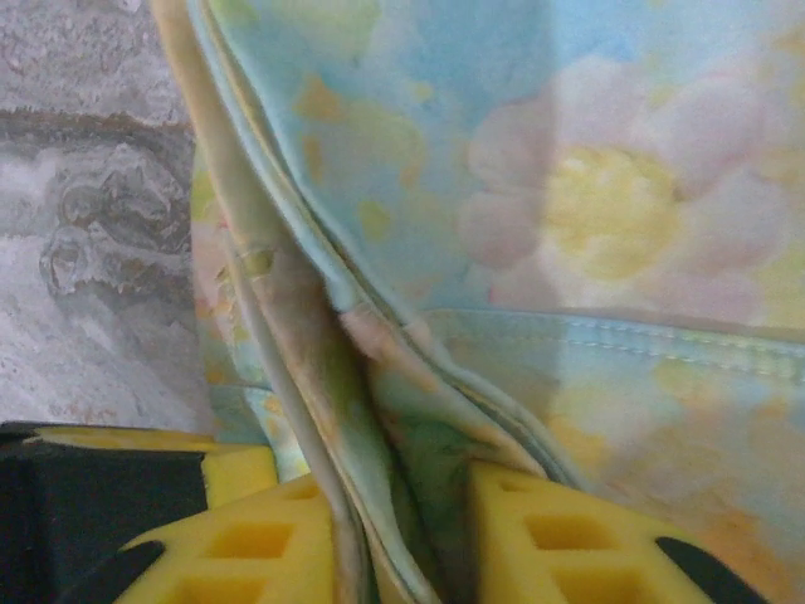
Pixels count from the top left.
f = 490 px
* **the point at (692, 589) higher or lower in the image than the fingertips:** lower
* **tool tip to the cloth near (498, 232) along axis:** 32mm
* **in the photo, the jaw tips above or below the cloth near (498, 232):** below
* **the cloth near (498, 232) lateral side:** right
